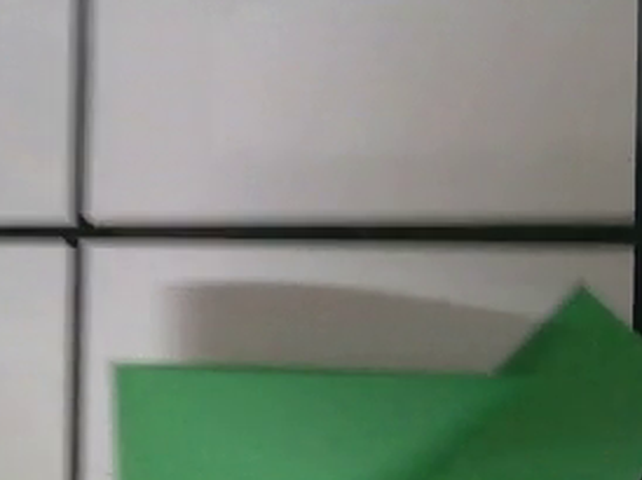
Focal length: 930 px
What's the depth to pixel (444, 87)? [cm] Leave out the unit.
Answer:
13.4
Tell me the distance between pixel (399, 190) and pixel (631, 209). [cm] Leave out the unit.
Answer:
3.2
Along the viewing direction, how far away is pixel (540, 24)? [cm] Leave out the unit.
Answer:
12.7
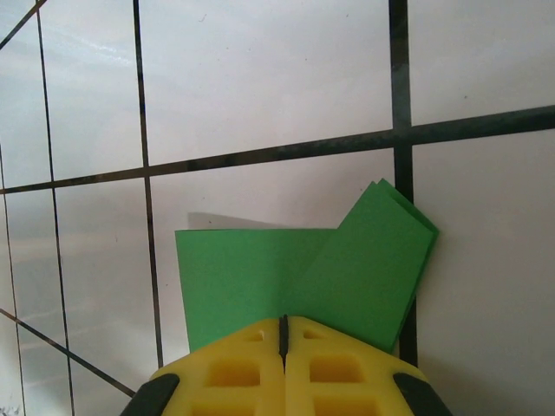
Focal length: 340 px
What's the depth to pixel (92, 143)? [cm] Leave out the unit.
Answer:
16.1
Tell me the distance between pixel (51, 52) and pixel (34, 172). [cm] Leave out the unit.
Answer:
7.6
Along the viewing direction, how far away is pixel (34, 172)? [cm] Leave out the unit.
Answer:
21.5
